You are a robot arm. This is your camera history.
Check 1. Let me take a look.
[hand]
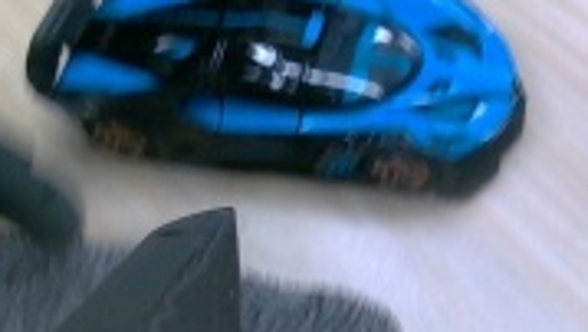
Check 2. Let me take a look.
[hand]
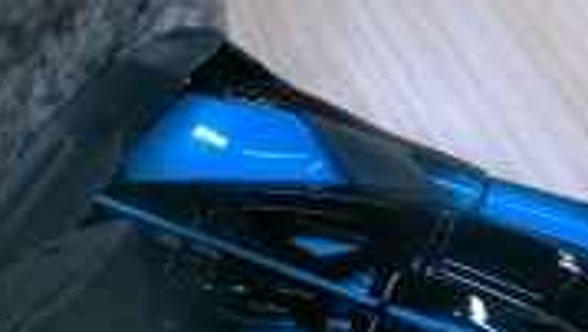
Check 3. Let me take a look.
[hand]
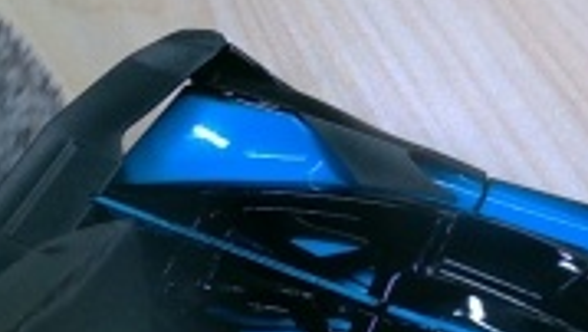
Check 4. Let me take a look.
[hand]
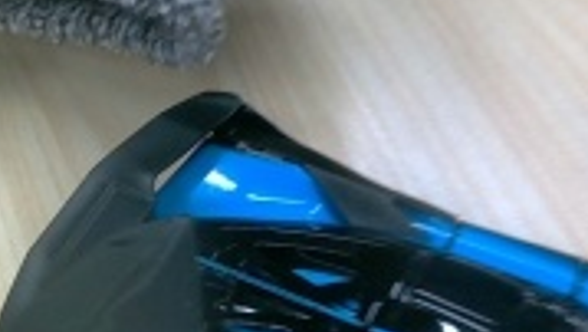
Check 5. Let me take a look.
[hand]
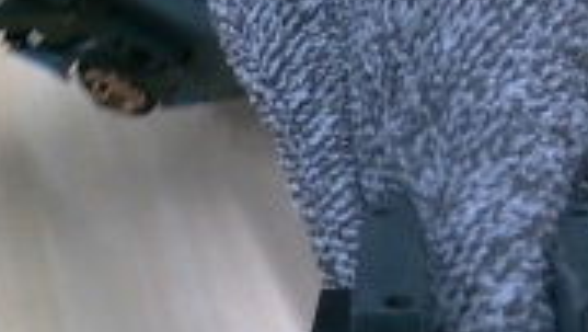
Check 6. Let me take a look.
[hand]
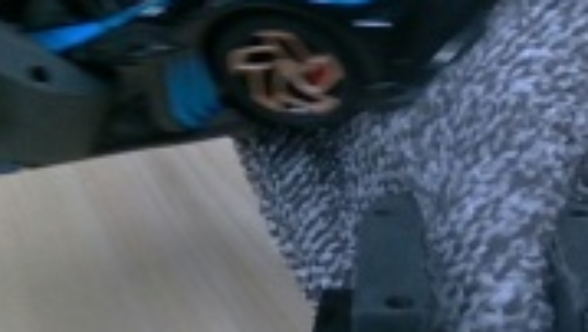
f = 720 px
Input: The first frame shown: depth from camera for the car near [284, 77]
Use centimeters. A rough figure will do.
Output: 22
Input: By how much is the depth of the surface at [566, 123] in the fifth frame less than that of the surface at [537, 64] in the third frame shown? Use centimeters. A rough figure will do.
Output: 5
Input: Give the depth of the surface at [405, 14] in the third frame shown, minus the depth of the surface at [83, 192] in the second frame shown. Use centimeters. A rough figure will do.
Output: 5
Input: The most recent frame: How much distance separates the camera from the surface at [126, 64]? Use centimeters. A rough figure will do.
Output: 12
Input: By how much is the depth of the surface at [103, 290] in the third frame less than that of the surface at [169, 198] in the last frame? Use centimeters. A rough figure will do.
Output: 16
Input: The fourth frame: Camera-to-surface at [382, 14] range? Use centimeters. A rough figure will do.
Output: 20
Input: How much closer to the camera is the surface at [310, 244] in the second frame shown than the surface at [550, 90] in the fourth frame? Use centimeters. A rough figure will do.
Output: 7
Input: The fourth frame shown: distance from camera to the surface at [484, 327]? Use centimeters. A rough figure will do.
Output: 11
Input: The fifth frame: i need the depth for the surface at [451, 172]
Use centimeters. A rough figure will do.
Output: 10
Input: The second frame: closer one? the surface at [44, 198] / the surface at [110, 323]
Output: surface at [110, 323]
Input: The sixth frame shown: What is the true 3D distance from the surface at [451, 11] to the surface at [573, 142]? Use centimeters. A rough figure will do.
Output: 3
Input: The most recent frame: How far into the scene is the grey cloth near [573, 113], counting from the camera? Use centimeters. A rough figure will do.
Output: 9
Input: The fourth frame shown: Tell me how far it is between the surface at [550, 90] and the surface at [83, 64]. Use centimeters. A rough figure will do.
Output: 12
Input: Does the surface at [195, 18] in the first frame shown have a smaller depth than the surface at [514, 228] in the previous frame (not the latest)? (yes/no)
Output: No
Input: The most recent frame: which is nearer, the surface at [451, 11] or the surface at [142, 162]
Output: surface at [451, 11]
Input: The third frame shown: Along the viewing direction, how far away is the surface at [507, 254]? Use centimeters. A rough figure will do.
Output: 9
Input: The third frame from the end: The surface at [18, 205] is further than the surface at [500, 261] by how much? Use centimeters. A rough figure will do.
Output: 6
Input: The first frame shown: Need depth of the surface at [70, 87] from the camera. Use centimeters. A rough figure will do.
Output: 23
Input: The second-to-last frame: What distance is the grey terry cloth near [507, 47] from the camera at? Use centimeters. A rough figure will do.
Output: 10
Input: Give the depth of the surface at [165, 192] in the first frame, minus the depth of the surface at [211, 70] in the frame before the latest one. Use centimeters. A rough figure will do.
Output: 7
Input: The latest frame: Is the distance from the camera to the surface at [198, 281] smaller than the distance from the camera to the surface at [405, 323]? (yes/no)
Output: No
